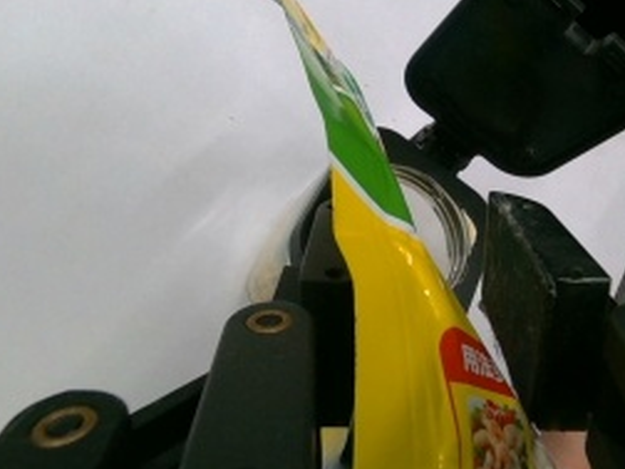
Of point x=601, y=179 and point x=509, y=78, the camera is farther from point x=601, y=179.
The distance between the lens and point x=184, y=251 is 26.0 cm.
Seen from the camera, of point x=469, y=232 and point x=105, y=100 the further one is point x=105, y=100.
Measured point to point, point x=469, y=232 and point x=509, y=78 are 6.3 cm apart.
